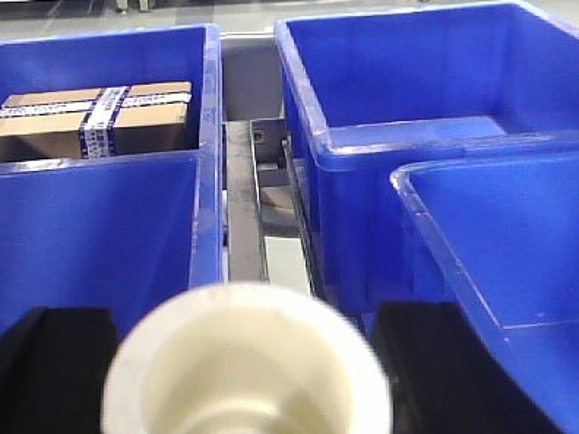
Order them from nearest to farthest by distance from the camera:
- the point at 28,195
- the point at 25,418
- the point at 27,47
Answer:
the point at 25,418 < the point at 28,195 < the point at 27,47

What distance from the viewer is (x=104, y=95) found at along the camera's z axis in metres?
0.837

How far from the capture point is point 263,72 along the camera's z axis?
0.987 metres

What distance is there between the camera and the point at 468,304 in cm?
39.6

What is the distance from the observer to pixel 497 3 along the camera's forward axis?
0.929 metres

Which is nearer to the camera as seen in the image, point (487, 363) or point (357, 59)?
point (487, 363)

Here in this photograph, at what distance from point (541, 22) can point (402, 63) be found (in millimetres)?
169

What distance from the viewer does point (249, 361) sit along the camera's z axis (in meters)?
0.105

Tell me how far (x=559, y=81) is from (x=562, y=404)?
42.6 cm

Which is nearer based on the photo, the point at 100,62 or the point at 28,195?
the point at 28,195

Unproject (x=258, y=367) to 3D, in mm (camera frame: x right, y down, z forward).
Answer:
(-5, 21, 106)

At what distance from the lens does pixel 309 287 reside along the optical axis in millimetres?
649

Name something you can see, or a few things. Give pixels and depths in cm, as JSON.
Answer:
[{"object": "empty box", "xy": [481, 75], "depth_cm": 95.2}, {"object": "taped carton", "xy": [86, 119], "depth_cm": 78.1}]

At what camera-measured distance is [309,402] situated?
0.103 metres

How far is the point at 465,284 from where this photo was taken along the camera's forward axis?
416mm

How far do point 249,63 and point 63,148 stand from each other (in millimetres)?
316

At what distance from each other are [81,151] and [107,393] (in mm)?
697

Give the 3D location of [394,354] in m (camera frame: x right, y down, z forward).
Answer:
(0.013, 0.018, 0.098)
